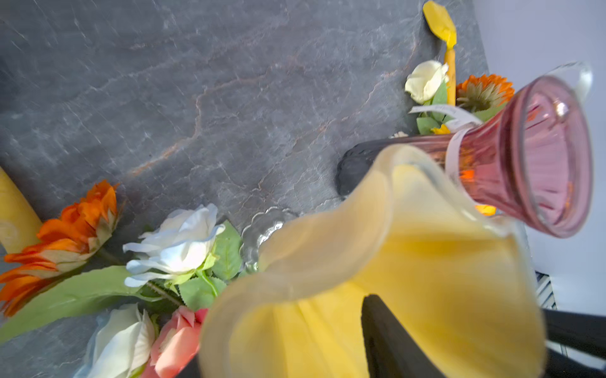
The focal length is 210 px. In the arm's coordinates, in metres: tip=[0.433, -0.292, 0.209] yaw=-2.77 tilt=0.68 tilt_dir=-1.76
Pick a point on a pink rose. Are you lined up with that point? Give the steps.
Pink rose: pixel (175, 347)
Going straight down, the gripper lands at: (246, 243)
Offset right in the picture ≈ -0.067 m
Offset up in the picture ≈ -0.072 m
Picture right, in the arm's axes = (cos(yaw), sin(yaw)) = (cos(-2.77), sin(-2.77)) = (-0.932, -0.363)
Picture up, in the arm's axes = (-sin(yaw), cos(yaw)) = (0.363, -0.932)
Move = offset right · picture right + offset up · picture up = -0.067 · (-0.932, -0.363) + (-0.072) · (0.363, -0.932) = (0.036, 0.091) m
Goal = tip + move = (0.433, -0.292) + (0.036, 0.091) = (0.469, -0.201) m
Distance to move = √(0.036² + 0.091²) = 0.098 m
Lined up (within 0.02 m)? 0.098 ≥ 0.02, so no
